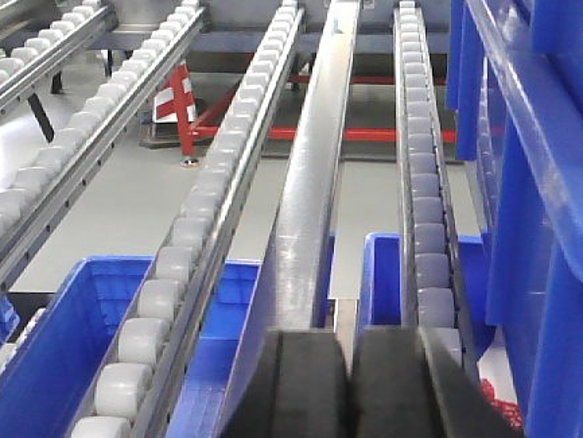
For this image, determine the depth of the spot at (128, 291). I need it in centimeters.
The spot at (128, 291) sits about 114.9 cm away.
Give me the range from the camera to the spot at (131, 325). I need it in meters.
About 0.405 m.
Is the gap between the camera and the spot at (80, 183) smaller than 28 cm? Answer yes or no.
no
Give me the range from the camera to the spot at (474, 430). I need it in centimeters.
It's roughly 8.3 cm from the lens.
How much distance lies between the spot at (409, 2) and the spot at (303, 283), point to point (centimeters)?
Straight line: 76.9 cm.
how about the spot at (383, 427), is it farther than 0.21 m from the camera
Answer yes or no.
no
